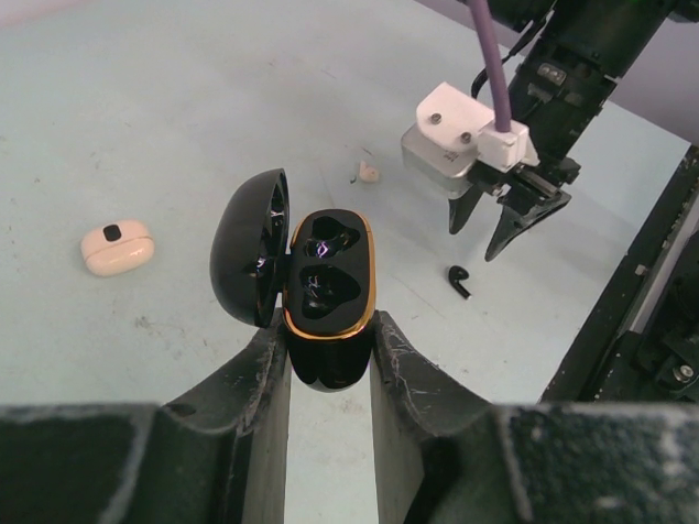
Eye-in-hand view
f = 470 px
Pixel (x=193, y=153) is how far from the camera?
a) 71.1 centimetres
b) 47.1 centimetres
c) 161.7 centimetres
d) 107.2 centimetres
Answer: b
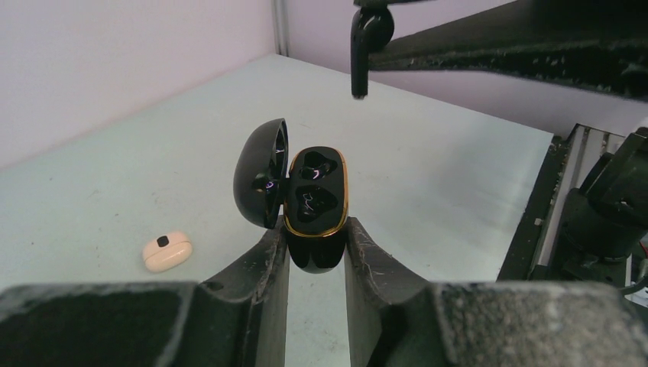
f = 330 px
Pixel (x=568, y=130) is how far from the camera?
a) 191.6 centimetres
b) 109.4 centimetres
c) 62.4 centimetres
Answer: c
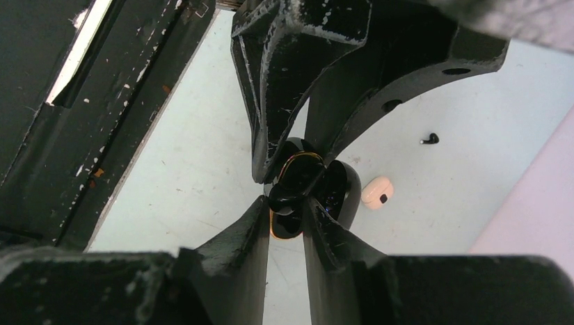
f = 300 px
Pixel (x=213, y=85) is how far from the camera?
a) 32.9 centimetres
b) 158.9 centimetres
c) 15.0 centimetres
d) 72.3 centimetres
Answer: a
